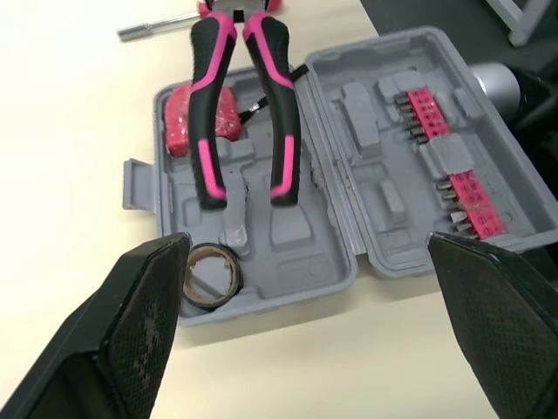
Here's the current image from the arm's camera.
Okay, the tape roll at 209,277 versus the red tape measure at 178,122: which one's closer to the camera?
The tape roll

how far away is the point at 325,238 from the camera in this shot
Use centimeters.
Around 22.6 cm

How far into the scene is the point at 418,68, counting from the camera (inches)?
Around 11.3 in

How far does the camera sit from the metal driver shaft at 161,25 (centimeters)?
Around 37.0 cm

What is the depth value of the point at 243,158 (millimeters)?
Around 256 mm

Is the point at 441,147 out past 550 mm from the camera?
No

